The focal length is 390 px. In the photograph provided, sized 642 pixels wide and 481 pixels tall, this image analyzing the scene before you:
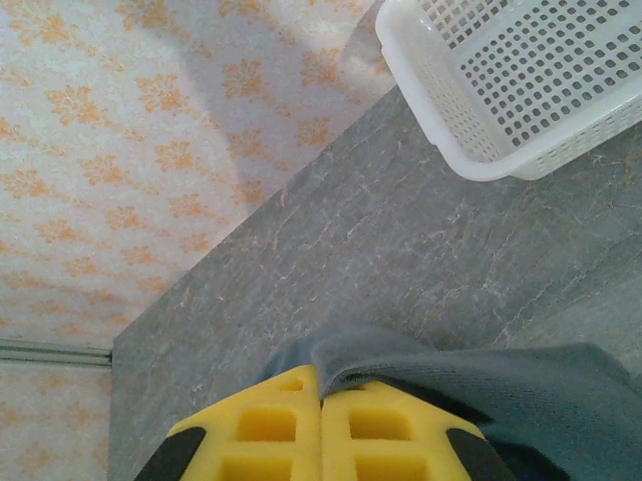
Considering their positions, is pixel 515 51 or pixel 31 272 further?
pixel 31 272

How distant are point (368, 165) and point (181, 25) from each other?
261 millimetres

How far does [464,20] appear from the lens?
0.43 meters

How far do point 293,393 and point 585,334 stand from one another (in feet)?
1.02

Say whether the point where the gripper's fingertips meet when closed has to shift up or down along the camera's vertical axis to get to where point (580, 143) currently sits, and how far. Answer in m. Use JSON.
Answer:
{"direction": "up", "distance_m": 0.109}

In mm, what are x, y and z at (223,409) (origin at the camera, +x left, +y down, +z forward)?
(18, 31, 70)

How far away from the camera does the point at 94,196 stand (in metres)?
0.54

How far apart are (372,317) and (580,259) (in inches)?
8.12

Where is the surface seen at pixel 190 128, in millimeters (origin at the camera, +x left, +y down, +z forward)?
(170, -137, 493)

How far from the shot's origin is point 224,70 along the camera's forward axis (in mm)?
445

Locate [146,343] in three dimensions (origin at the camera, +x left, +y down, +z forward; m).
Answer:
(0.340, 0.203, 0.745)

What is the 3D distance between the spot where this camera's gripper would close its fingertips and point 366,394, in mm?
20

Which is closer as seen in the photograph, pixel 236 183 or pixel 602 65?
pixel 602 65

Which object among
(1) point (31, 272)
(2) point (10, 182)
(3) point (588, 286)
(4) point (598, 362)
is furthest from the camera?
(1) point (31, 272)

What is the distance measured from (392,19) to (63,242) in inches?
21.79

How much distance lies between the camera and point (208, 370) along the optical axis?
23.47 inches

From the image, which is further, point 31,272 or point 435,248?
point 31,272

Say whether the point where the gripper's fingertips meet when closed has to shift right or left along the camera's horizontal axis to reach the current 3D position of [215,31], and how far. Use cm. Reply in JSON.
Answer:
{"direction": "left", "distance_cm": 11.6}

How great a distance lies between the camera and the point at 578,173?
0.34 m

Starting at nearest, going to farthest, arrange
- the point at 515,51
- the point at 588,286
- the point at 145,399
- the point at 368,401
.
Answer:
the point at 368,401 < the point at 588,286 < the point at 515,51 < the point at 145,399

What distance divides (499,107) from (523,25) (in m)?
0.10

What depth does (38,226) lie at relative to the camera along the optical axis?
21.80 inches

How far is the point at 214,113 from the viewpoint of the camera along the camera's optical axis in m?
0.49

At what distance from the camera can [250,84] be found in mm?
468

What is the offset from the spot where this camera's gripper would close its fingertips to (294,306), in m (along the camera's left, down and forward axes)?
(0.041, 0.056, 0.424)

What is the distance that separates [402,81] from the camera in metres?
0.36

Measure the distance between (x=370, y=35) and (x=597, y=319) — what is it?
37.4 centimetres
